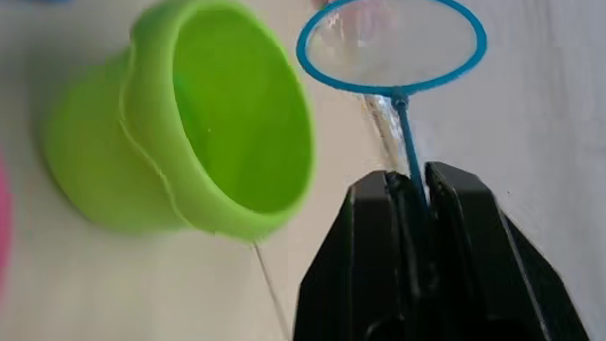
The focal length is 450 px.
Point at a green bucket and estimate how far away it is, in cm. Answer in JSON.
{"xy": [161, 157], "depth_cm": 17.3}
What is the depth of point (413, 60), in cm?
18.0
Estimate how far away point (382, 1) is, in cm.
20.4
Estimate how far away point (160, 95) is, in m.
0.170
